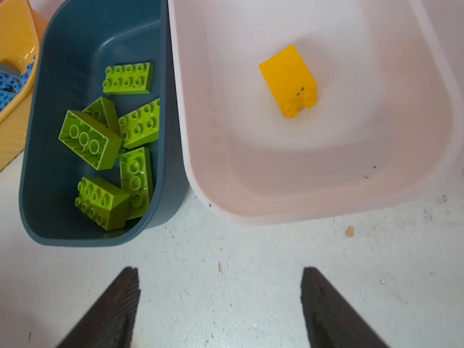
Operator: left or right: gripper position relative to the yellow lego located at 287,74 in the image?
Robot: left
Operator: Is 2.2 inches of forward travel enough to carry the fingertips beyond the point where they line up with the yellow lego located at 287,74? True or false?
Robot: false
